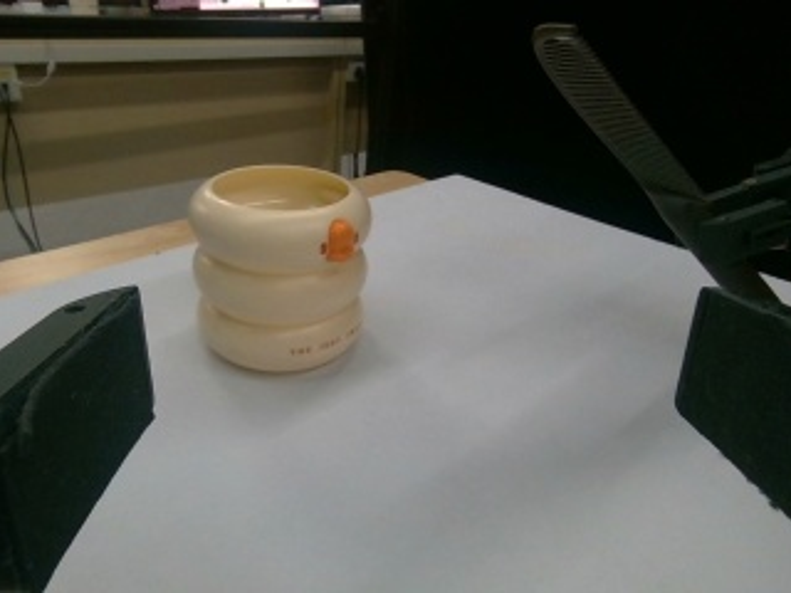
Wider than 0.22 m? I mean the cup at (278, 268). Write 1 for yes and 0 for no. 0
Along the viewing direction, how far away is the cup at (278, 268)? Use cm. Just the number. 27.5
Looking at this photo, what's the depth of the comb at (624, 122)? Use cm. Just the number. 24.7
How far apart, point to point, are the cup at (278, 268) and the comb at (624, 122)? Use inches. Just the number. 7.1
